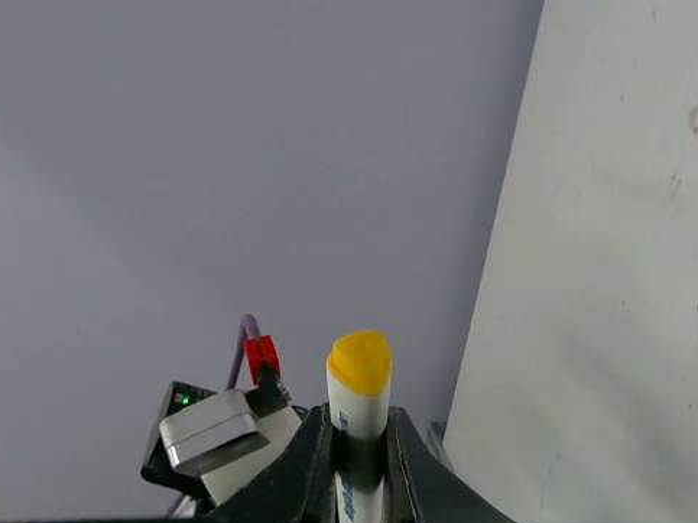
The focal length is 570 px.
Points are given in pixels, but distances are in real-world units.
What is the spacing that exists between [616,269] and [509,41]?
0.345 m

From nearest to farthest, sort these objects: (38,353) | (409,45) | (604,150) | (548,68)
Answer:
(604,150), (548,68), (409,45), (38,353)

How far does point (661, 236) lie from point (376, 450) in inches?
14.05

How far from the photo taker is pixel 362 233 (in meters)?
0.722

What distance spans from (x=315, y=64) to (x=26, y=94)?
1.028 ft

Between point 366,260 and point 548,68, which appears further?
point 366,260

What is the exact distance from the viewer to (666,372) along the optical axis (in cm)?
37.0

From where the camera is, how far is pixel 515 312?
614 millimetres

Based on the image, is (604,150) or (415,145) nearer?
(604,150)

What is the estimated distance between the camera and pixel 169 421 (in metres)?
0.268

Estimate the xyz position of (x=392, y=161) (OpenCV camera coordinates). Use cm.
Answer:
(5.3, -12.1, 69.7)

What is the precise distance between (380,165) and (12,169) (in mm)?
419

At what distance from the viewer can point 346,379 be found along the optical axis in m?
0.108

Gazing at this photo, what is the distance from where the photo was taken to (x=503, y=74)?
0.679 m

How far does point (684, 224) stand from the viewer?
37.5 centimetres

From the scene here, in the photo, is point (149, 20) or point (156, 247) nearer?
point (149, 20)

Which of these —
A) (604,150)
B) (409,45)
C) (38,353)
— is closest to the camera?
(604,150)

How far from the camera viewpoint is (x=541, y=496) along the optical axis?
1.665 feet

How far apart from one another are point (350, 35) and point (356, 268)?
0.901 feet

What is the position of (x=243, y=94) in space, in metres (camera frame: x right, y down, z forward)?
(-0.118, -0.187, 0.656)

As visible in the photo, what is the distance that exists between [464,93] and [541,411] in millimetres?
376

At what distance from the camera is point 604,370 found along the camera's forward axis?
439 mm

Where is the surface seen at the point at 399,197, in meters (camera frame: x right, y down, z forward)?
(0.063, -0.079, 0.713)
